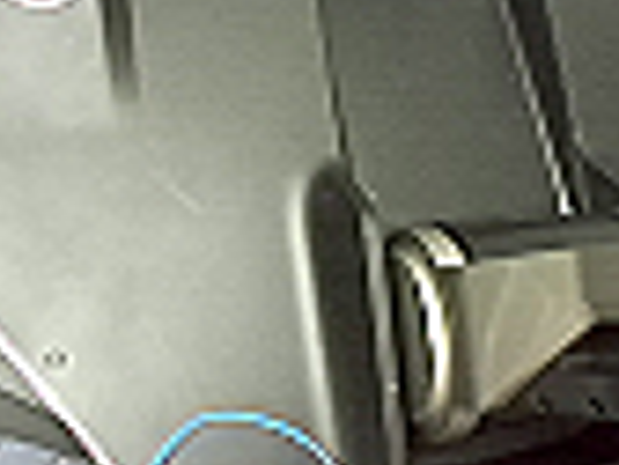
I want the one farther from the camera, the point at column 379, row 70 or the point at column 357, row 247. the point at column 379, row 70
quick q: the point at column 268, row 99 under 30 cm from the cam? (yes/no) no
How far back from the lens is the point at column 40, row 431? I need it in cm. Estimated at 42.9 cm.
Distance of the point at column 475, row 247 from the lens? I need it in cm. 36.5 cm or so.
The point at column 482, row 247 and the point at column 475, row 247: distance? I need it in cm. About 0.4 cm, straight-line.
Of the point at column 482, row 247 and the point at column 320, row 129, which lies nearer to the camera? The point at column 482, row 247, by the look of it.
